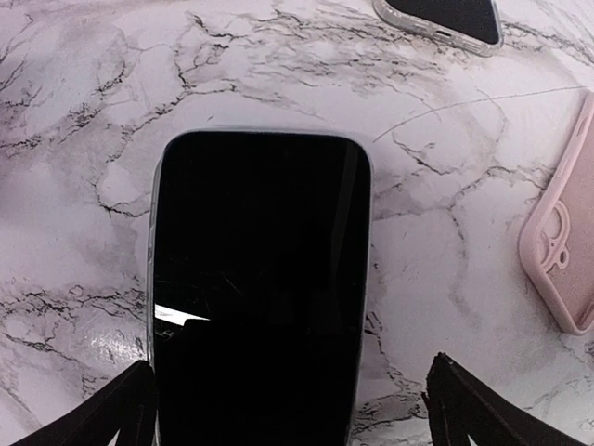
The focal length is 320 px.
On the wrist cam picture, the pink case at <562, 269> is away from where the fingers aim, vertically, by 1.1 centimetres up.
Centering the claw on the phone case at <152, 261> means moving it 4.6 centimetres left and 3.2 centimetres up.
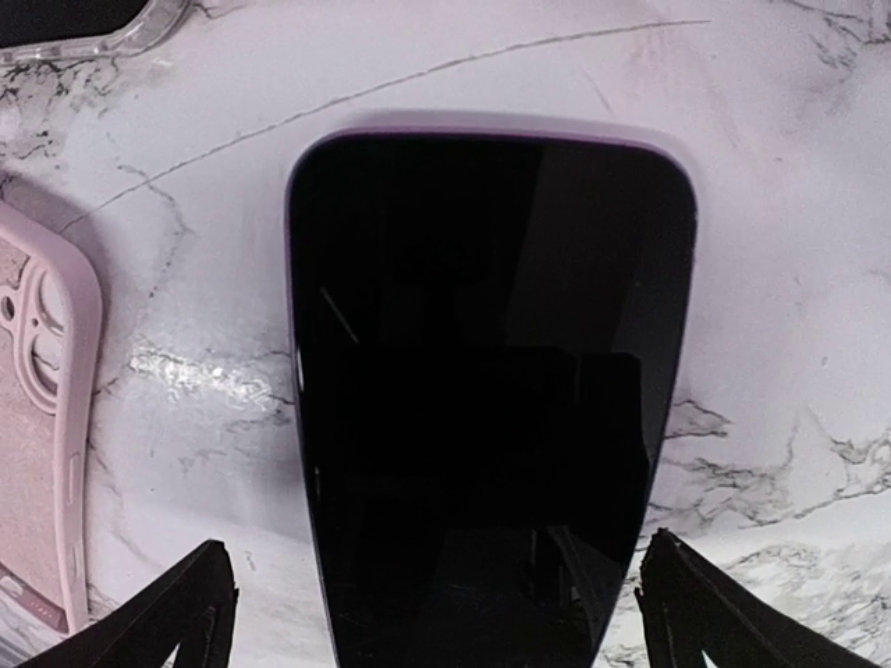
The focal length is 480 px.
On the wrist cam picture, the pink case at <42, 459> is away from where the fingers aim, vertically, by 1.2 centimetres up.
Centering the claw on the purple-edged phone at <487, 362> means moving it 0.9 centimetres right and 4.5 centimetres up.
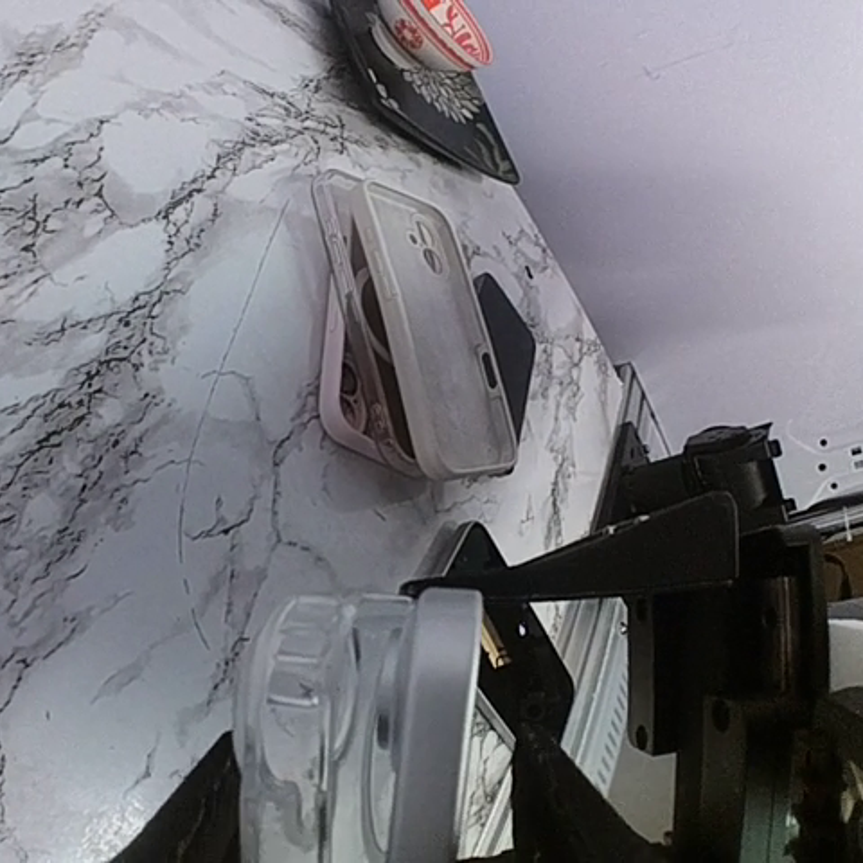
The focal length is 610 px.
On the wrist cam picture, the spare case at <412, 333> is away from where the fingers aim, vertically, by 1.8 centimetres up.
